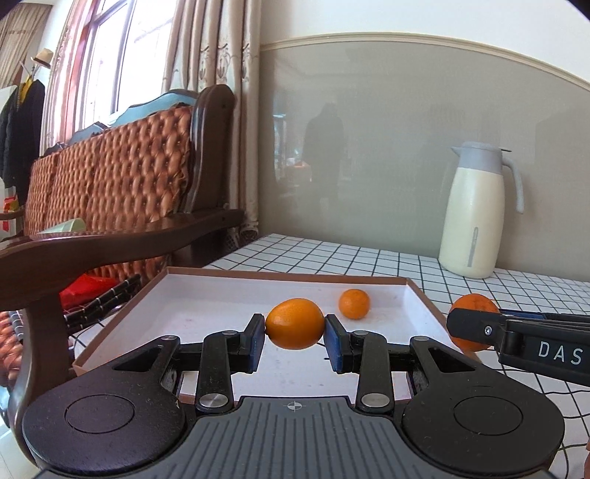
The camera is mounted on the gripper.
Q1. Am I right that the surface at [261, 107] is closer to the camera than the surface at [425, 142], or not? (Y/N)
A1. N.

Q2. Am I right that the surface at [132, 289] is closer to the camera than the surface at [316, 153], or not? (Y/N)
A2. Y.

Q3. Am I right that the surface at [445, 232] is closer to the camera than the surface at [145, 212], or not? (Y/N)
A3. Y.

